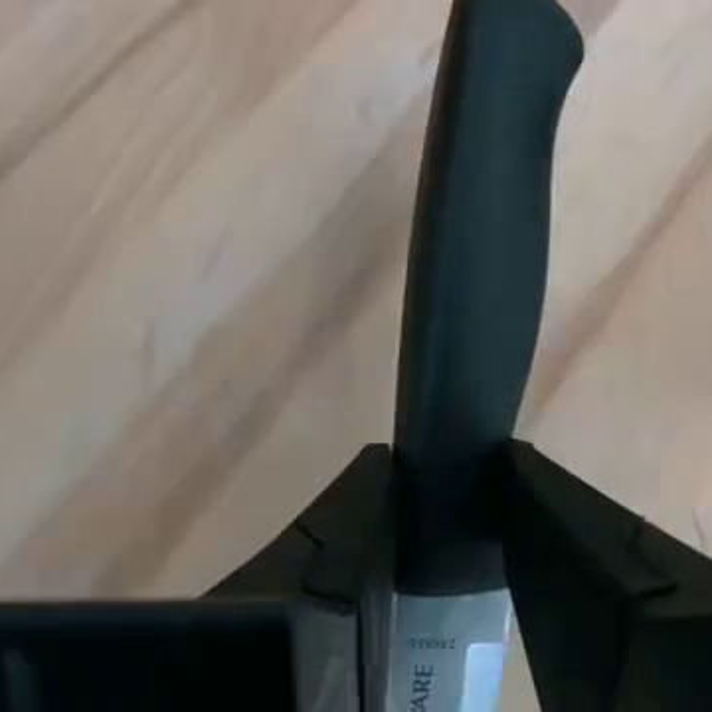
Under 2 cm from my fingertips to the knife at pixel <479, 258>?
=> No
